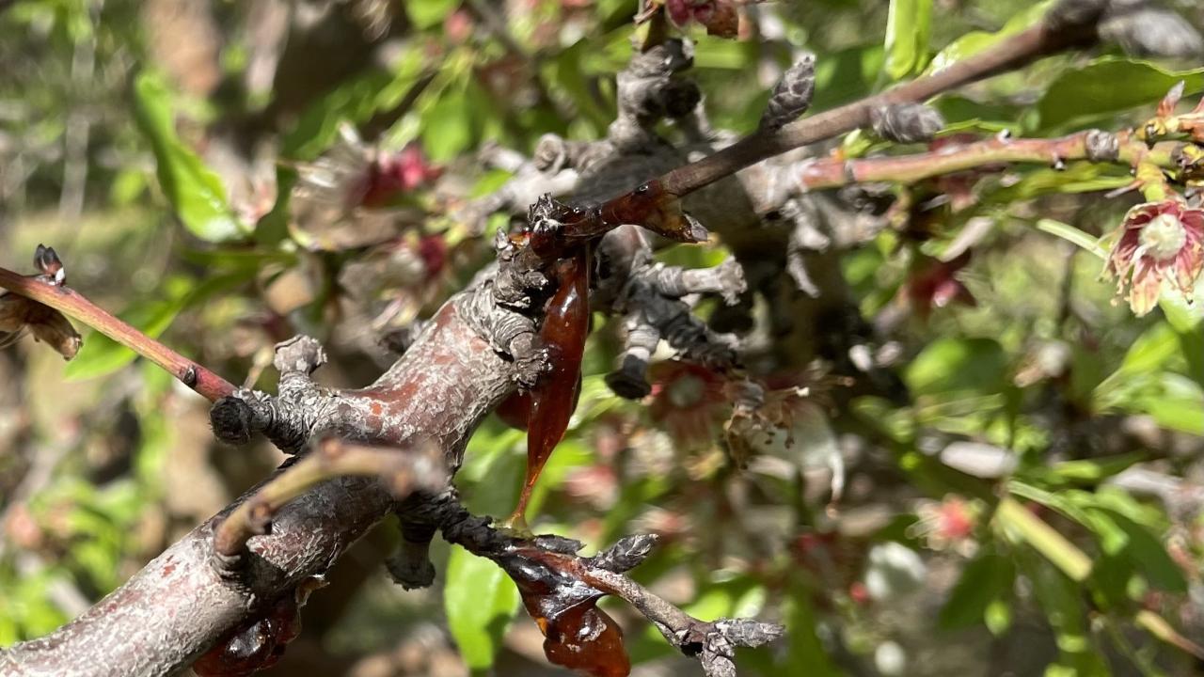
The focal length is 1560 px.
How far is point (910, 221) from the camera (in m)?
0.259
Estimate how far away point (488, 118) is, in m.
0.370
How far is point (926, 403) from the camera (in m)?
0.351
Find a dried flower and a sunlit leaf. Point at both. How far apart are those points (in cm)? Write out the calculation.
Dried flower: at (688, 401), depth ≈ 25.8 cm
Sunlit leaf: at (182, 166), depth ≈ 30.0 cm
Offset across the image ≈ 10.4 cm
Depth offset = 30.0 - 25.8 = 4.2 cm
Straight-line distance = sqrt(offset across the image^2 + depth offset^2) = sqrt(10.4^2 + 4.2^2) = 11.2 cm
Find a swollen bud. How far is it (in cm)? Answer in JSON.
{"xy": [790, 94], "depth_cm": 19.2}
